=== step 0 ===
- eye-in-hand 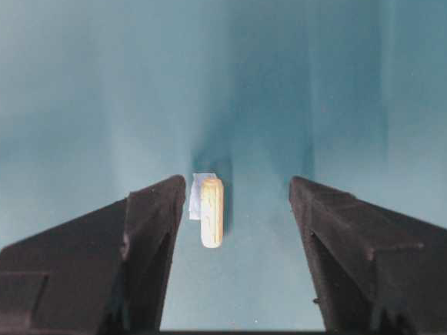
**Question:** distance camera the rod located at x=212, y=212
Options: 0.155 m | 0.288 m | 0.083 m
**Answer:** 0.155 m

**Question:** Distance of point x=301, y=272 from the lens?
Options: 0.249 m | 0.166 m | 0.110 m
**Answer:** 0.166 m

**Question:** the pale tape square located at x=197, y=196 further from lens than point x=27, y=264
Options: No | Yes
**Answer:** Yes

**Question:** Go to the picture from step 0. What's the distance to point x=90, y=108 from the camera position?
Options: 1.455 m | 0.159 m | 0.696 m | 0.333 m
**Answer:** 0.159 m

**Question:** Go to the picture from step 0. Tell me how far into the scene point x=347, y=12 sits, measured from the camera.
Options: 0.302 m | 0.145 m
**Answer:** 0.145 m

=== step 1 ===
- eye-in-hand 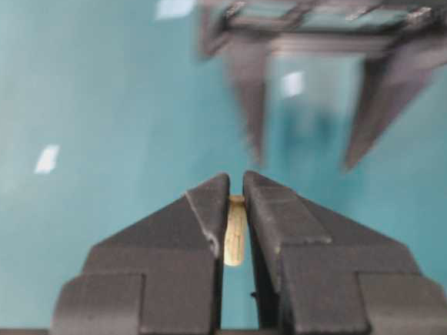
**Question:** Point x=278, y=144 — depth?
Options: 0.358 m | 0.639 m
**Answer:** 0.358 m

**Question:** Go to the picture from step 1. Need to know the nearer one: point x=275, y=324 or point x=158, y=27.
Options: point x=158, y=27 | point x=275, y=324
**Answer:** point x=275, y=324

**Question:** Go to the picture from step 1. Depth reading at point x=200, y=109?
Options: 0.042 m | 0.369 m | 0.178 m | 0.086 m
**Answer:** 0.369 m

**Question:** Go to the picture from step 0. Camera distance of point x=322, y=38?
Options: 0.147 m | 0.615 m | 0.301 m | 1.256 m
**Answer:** 0.147 m

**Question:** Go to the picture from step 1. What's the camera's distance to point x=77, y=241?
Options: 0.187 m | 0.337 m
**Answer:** 0.337 m

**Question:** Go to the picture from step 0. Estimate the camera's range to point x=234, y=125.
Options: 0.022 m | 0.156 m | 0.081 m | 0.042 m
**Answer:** 0.156 m

